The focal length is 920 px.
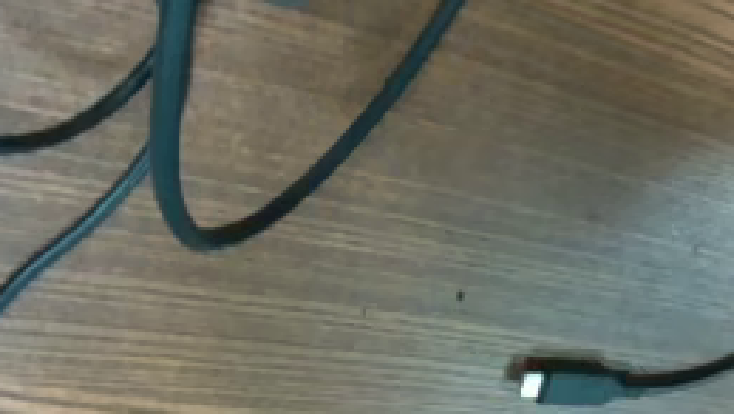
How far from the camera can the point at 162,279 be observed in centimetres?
21.8

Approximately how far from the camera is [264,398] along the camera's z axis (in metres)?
0.237

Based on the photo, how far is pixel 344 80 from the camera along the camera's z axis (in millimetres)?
213

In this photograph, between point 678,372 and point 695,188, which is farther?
point 678,372

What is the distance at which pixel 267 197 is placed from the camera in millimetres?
217

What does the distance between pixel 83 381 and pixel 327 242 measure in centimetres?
6.6

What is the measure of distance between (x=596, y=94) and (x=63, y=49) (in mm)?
121

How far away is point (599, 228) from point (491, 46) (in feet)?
0.196

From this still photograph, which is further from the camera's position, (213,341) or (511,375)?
(511,375)

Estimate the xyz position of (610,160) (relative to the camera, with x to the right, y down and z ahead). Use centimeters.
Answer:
(6.4, -1.2, 23.7)

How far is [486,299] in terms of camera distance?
24.3 centimetres

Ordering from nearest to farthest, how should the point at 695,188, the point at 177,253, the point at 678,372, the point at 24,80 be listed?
the point at 24,80 < the point at 177,253 < the point at 695,188 < the point at 678,372

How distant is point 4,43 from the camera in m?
0.193

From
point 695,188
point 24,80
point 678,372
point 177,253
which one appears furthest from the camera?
point 678,372

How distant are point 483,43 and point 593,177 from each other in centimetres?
4.8

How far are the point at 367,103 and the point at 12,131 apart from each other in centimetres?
7.3

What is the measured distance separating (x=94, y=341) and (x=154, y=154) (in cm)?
4.7

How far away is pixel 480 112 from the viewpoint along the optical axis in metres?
0.223

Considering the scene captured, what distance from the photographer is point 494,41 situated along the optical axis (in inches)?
8.58

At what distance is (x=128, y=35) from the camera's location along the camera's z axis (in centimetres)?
19.8

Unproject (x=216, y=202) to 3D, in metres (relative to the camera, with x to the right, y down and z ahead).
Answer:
(-0.033, 0.000, 0.215)

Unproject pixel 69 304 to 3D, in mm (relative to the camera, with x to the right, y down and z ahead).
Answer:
(-66, 23, 215)

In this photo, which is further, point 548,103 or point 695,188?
point 695,188
